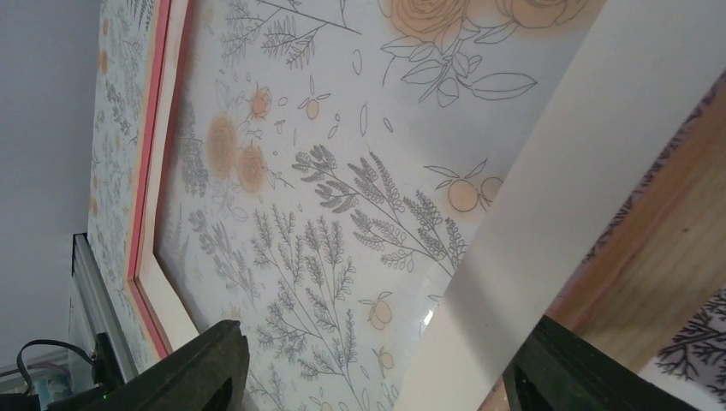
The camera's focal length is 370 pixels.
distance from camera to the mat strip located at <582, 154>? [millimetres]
77 millimetres
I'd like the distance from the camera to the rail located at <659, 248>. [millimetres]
78 millimetres
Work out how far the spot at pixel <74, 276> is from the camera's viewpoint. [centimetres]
62.6 centimetres
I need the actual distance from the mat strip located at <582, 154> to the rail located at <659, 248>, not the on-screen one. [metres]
0.026 metres
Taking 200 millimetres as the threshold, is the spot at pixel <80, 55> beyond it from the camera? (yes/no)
yes
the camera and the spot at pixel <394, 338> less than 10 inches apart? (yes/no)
yes
